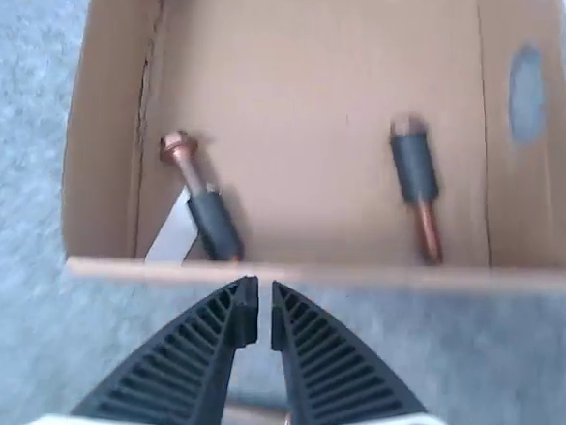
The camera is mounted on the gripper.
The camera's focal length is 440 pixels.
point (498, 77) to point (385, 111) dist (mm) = 59
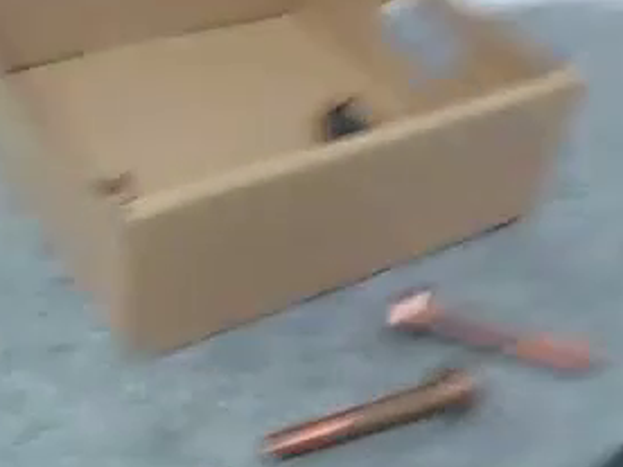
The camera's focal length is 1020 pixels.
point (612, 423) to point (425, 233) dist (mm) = 99
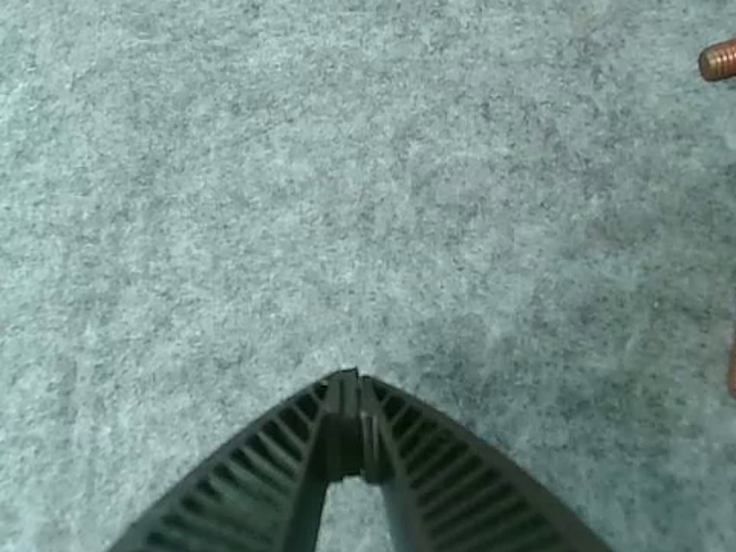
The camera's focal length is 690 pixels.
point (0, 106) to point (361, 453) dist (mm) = 175
